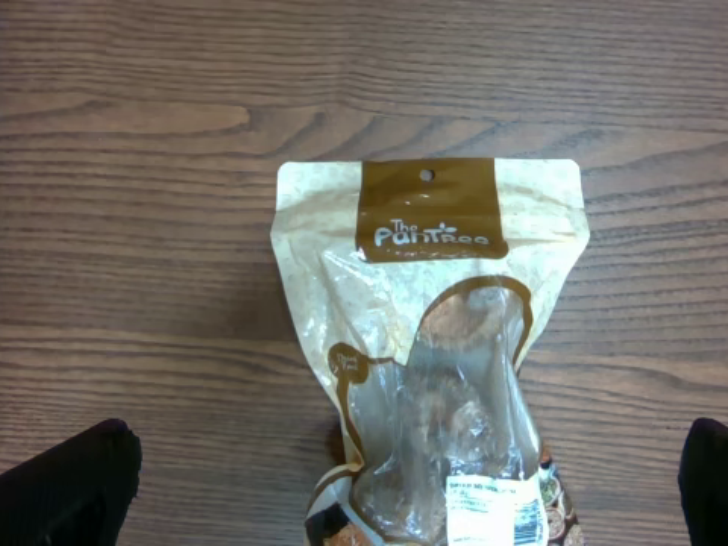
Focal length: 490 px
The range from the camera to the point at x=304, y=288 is 24.0 centimetres.
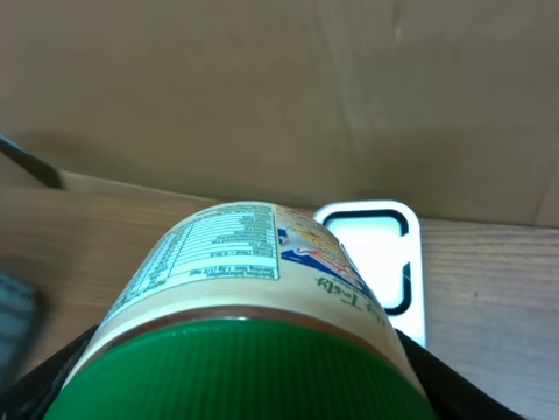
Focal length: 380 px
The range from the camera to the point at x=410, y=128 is 29.6 centimetres.
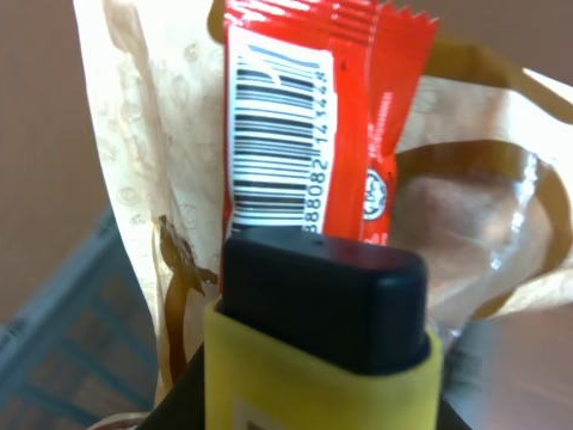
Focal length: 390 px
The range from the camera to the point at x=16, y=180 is 34.4 centimetres.
